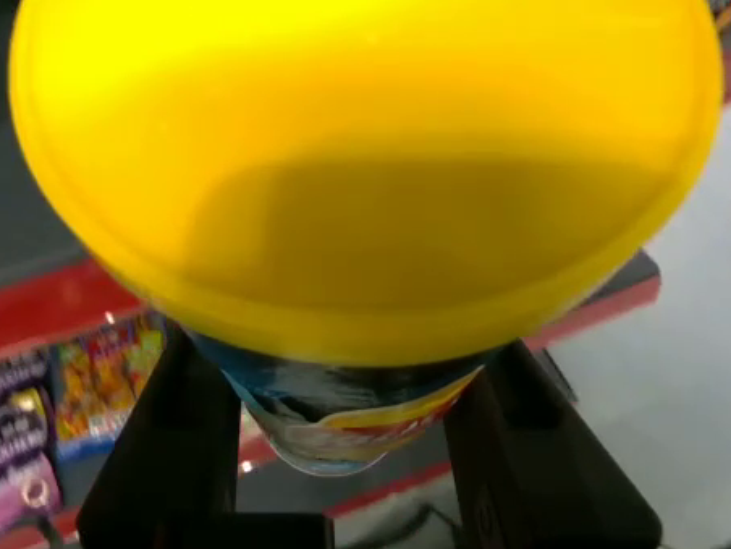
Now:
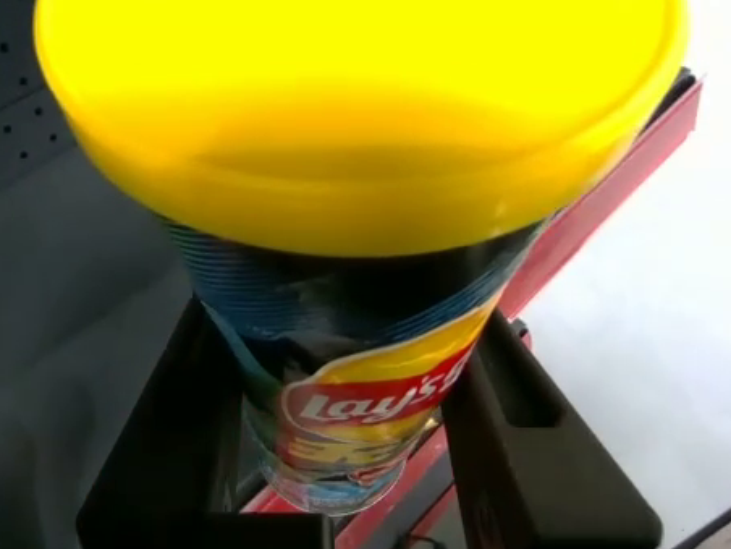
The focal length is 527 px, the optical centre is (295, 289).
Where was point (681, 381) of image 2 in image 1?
out of view
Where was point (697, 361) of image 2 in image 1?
out of view
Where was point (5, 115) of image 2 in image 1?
out of view
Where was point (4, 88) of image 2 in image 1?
out of view
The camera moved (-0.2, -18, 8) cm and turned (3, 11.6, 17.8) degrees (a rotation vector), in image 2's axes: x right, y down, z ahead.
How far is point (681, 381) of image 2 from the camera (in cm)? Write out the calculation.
In image 1: out of view, so can't triangulate
Depth ≈ 123.8 cm
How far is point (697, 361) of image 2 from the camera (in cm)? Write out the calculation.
In image 1: out of view, so can't triangulate
Depth ≈ 126.9 cm
